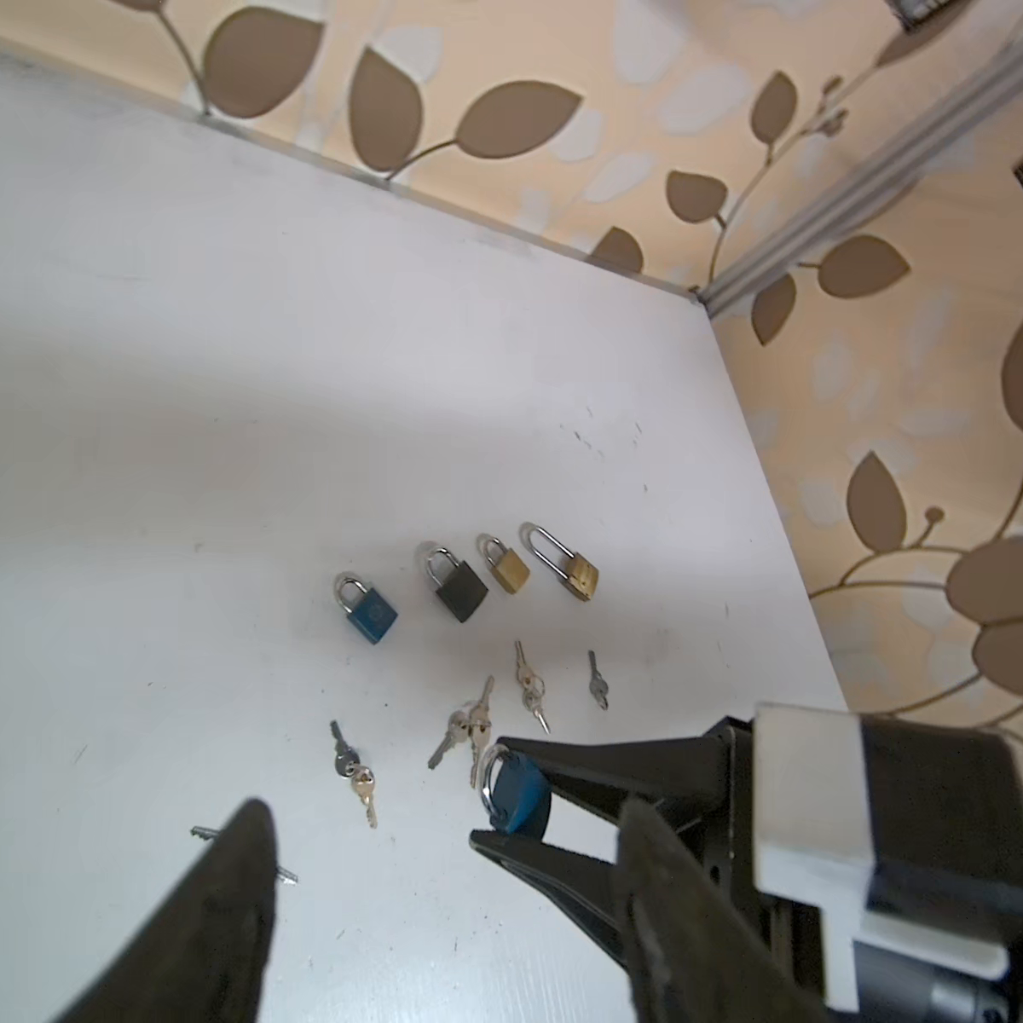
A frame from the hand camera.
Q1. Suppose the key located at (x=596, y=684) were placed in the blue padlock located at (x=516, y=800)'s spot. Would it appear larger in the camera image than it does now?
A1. yes

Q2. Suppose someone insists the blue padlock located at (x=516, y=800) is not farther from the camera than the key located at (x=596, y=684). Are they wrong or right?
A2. right

